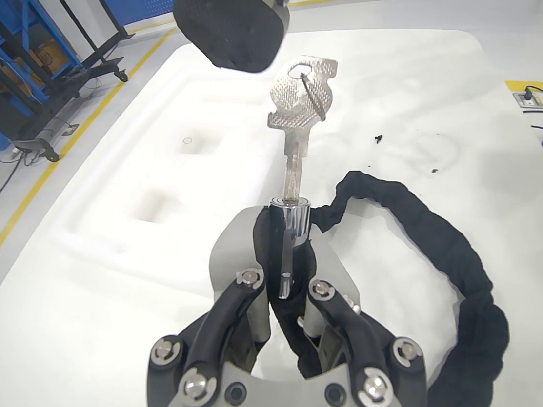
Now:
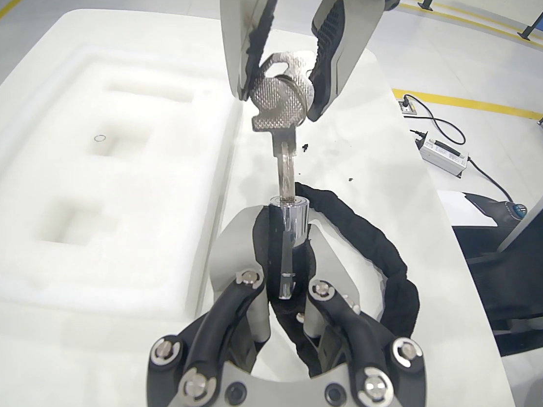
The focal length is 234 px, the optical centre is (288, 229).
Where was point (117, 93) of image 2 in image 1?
[205, 105]
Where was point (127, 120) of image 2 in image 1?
[210, 125]
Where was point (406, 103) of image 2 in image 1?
[528, 95]
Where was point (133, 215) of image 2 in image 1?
[201, 202]
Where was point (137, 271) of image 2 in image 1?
[193, 248]
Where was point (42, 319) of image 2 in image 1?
[127, 283]
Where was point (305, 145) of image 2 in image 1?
[379, 137]
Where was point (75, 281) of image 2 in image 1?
[148, 251]
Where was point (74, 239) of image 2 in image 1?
[157, 219]
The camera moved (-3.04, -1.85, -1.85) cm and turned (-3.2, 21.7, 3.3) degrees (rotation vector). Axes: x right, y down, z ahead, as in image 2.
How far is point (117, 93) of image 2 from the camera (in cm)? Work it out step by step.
Same point in image 1: (205, 105)
Lens distortion: too large to triangulate
Depth by eye ≈ 24.9 cm
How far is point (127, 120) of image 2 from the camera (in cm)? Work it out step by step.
Same point in image 1: (210, 125)
Lens distortion: too large to triangulate
Depth by eye ≈ 23.6 cm
